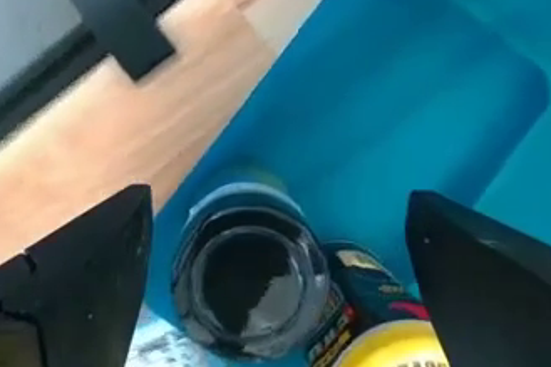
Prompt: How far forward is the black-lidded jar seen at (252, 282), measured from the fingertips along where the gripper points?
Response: 2.8 centimetres

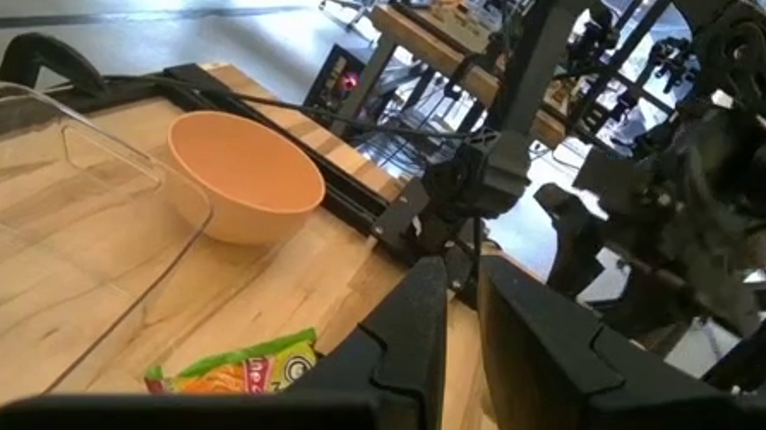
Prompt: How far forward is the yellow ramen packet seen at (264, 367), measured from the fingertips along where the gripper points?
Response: 20.8 centimetres

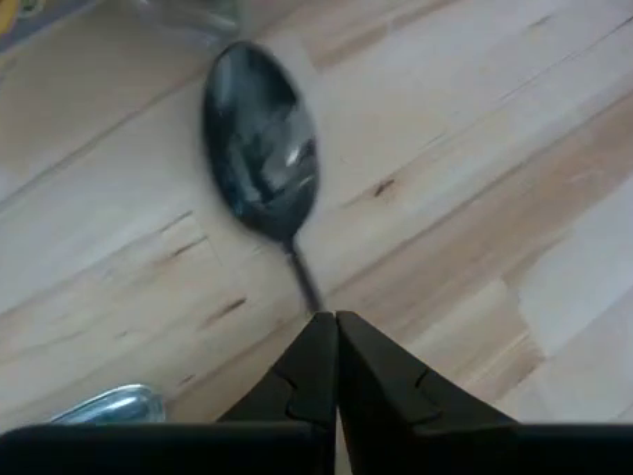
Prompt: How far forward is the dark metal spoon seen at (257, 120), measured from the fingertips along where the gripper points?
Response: 6.3 centimetres

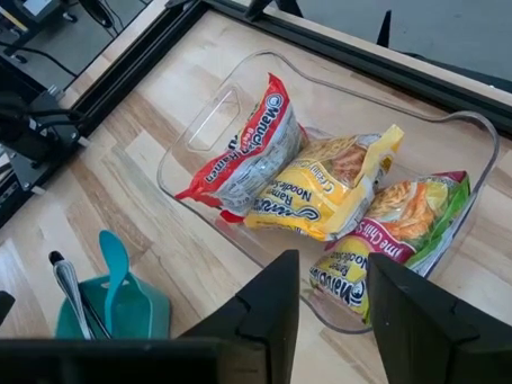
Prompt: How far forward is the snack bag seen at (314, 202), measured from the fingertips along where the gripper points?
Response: 17.6 centimetres

